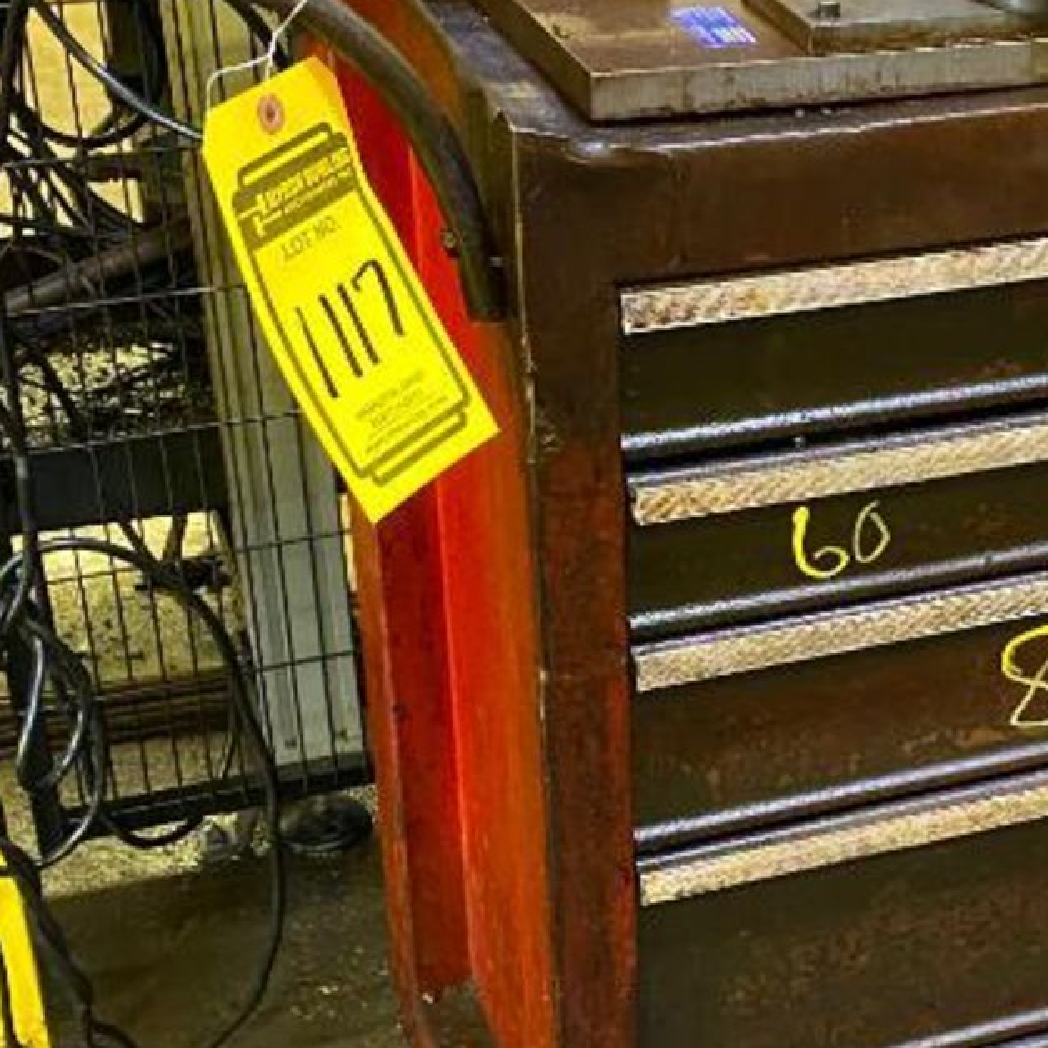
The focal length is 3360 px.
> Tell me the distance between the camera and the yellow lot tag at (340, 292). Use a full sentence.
The distance between the lens and the yellow lot tag at (340, 292) is 156 cm.
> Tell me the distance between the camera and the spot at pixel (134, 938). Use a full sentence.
The distance between the lens and the spot at pixel (134, 938) is 242 cm.
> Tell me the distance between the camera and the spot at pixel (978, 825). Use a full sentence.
The distance between the lens and the spot at pixel (978, 825) is 162 cm.
